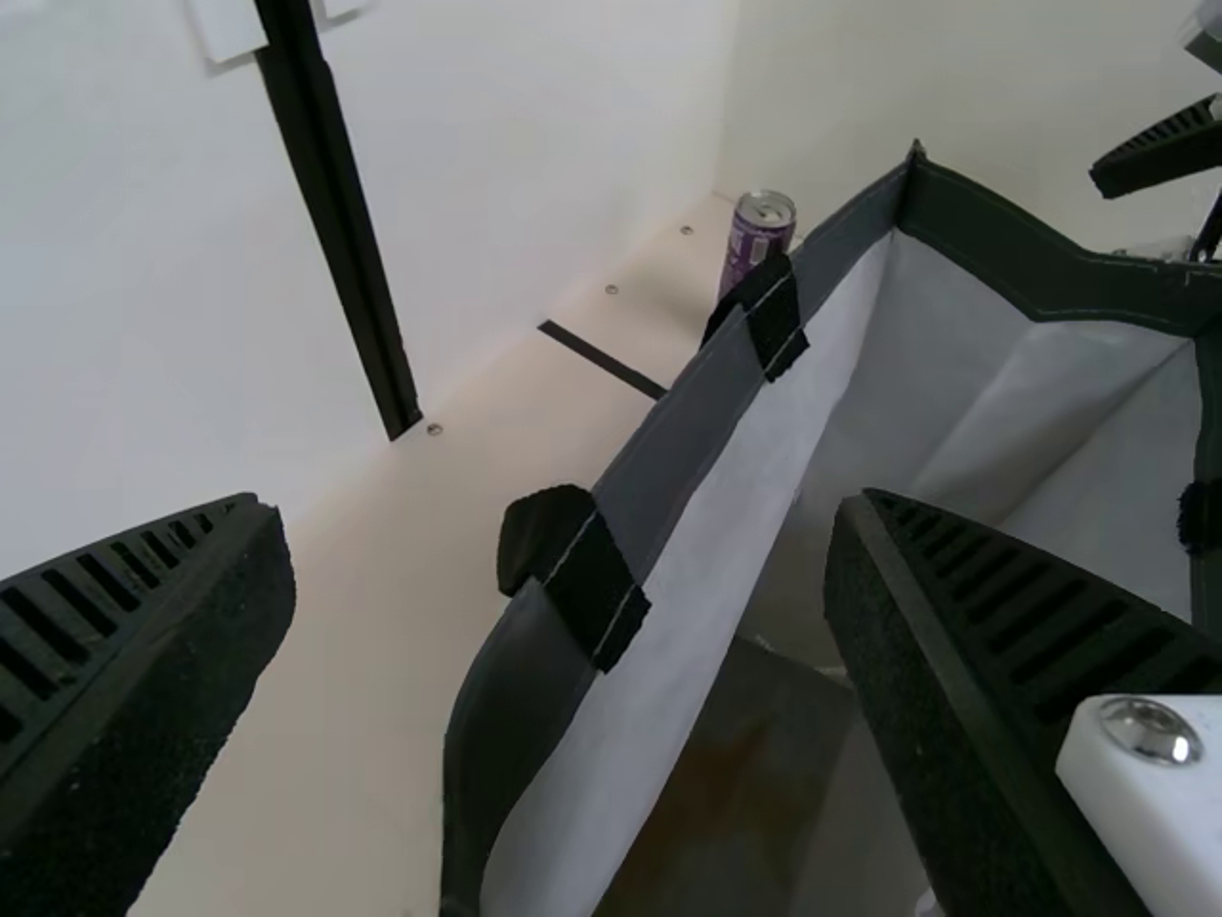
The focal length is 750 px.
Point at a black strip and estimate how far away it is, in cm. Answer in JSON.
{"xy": [298, 81], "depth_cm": 42.5}
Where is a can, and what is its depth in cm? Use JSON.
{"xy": [766, 214], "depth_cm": 63.7}
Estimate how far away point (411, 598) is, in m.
0.586
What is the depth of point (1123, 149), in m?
0.395
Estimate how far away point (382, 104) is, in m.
0.475
